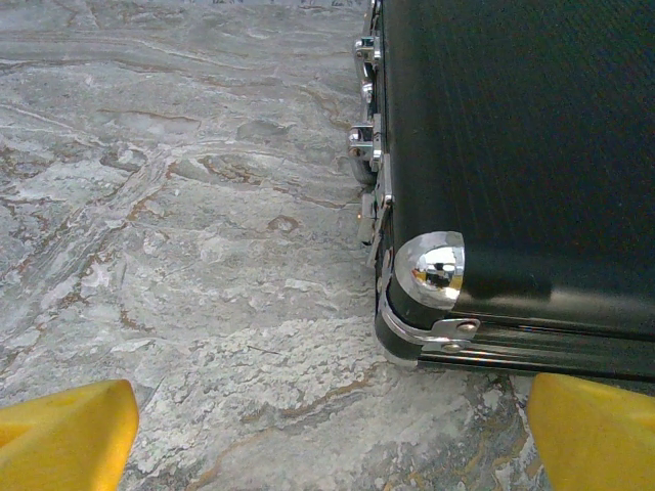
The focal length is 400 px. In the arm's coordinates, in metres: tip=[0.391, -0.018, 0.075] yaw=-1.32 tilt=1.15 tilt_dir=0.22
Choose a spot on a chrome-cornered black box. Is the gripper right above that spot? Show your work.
Chrome-cornered black box: pixel (512, 153)
Going straight down, the gripper lands at: (326, 457)
Error right in the picture ≈ 0.059 m
Error up in the picture ≈ 0.073 m
Picture right, in the arm's axes = (cos(yaw), sin(yaw)) = (cos(-1.32), sin(-1.32)) = (0.248, -0.969)
Picture up, in the arm's axes = (-sin(yaw), cos(yaw)) = (0.969, 0.248)
Move = error right · picture right + error up · picture up = 0.059 · (0.248, -0.969) + 0.073 · (0.969, 0.248) = (0.085, -0.039) m
New position = tip + move = (0.391, -0.018) + (0.085, -0.039) = (0.476, -0.057) m
Distance to move = √(0.085² + (-0.039)²) = 0.094 m
Lined up (within 0.02 m)? 0.094 ≥ 0.02, so no
